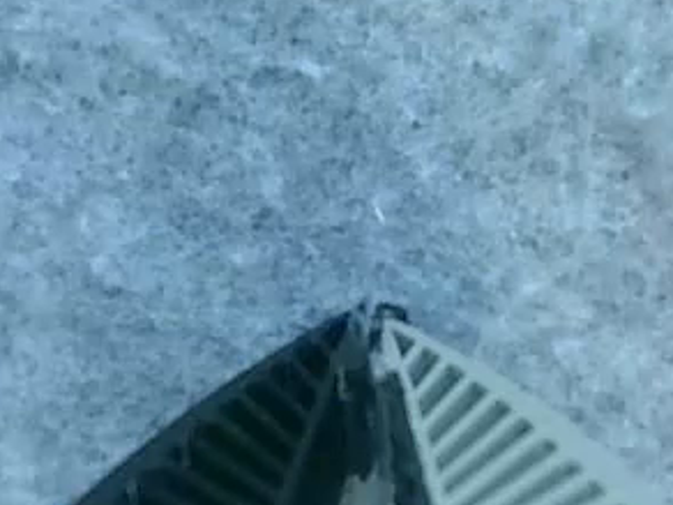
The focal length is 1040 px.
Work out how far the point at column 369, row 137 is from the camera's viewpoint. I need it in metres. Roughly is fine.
0.16 metres

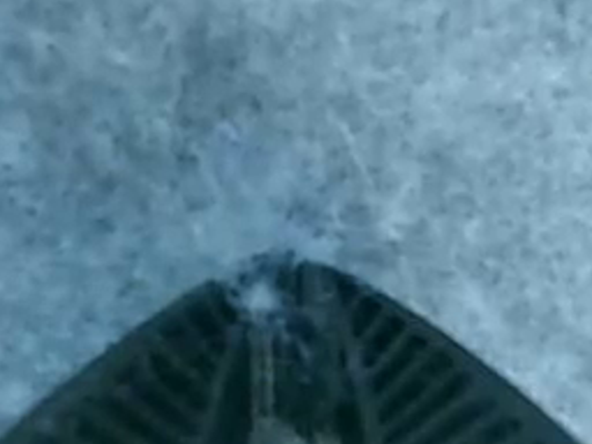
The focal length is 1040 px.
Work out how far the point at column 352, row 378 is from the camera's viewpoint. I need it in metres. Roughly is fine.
0.10 metres

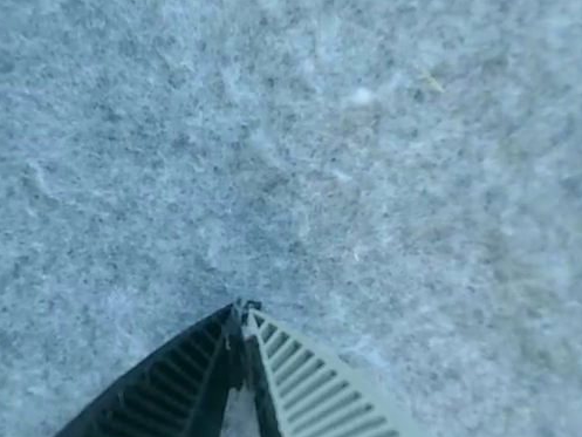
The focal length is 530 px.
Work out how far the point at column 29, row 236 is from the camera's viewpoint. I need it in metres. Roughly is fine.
0.12 metres

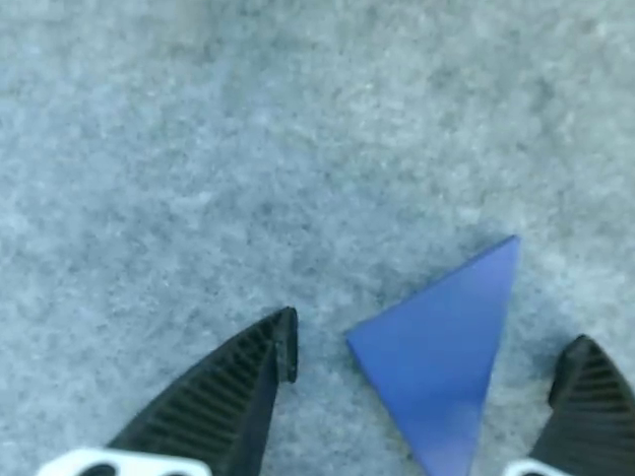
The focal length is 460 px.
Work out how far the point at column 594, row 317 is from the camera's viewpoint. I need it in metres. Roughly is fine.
0.11 metres

